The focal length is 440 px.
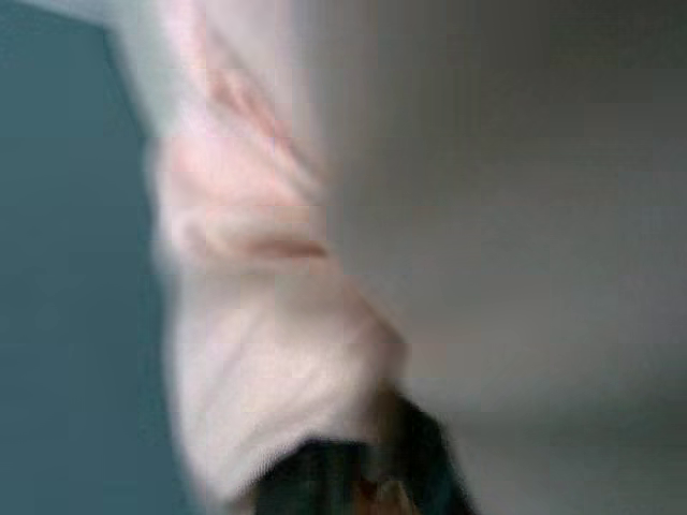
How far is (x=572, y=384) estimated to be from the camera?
0.252ft

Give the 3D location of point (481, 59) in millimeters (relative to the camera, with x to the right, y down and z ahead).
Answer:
(27, -40, 89)

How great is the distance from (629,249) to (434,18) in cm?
5.6

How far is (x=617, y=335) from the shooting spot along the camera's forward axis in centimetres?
7.0

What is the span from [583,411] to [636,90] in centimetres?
5.6

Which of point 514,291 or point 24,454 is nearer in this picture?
point 514,291

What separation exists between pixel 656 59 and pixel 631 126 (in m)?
0.013

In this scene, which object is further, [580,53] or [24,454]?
[24,454]

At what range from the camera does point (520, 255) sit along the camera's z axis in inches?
3.17

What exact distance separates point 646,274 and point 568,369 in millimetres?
23

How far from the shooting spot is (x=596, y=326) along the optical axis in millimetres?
72

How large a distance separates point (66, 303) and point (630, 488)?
369mm

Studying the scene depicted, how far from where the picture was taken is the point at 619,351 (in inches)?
2.78

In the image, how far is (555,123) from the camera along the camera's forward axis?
8.4 centimetres

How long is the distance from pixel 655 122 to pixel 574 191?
0.130 ft

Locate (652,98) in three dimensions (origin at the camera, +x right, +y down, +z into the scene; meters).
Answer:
(0.054, -0.028, 0.077)

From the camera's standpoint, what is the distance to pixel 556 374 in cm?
7.8

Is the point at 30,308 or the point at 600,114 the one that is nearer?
the point at 600,114

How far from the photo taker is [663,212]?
0.065 metres

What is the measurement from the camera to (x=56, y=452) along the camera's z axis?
0.917ft

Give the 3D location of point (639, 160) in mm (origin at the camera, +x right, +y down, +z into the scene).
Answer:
(47, -16, 70)
